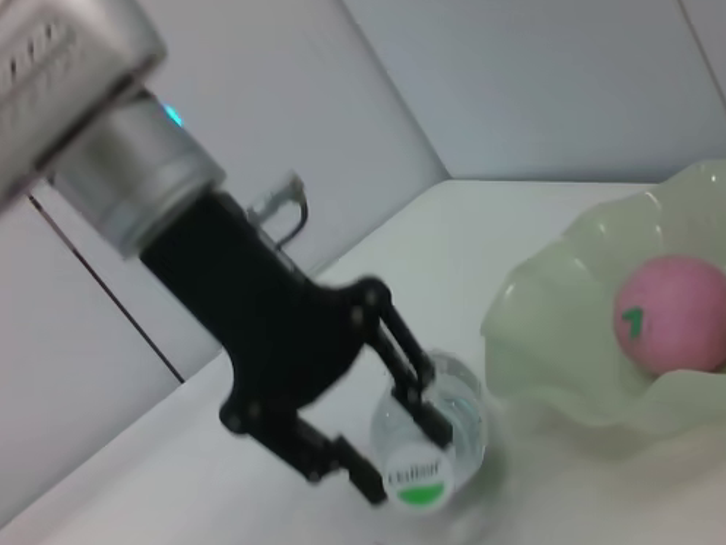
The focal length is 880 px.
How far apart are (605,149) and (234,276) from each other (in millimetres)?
441

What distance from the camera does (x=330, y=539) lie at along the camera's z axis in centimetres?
53.2

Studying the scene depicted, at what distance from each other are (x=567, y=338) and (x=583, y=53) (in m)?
0.27

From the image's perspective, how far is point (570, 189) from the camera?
767 mm

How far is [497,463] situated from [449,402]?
7.0cm

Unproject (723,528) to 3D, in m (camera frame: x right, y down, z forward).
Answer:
(0.156, 0.110, 0.378)

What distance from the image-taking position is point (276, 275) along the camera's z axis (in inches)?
15.10

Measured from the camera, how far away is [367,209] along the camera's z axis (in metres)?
0.96

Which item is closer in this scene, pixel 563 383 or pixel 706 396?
pixel 706 396

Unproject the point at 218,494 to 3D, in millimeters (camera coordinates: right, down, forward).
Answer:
(-107, 164, 659)

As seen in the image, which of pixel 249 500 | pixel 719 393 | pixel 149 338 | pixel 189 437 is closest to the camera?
pixel 719 393

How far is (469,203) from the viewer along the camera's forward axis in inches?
34.40

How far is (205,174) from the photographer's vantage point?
373mm

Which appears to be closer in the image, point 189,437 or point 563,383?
point 563,383

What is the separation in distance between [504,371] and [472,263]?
0.926 feet

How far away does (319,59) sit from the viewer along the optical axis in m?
0.92

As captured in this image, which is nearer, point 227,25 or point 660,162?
point 660,162

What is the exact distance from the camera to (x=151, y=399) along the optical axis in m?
0.90

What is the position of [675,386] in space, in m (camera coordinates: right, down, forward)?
(0.138, 0.050, 0.386)

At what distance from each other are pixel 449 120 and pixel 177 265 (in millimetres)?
567

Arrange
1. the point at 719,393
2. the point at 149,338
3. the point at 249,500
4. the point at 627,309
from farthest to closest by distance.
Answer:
the point at 149,338 > the point at 249,500 > the point at 627,309 > the point at 719,393

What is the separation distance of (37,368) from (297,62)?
393mm

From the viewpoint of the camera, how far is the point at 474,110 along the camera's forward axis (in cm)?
84.9
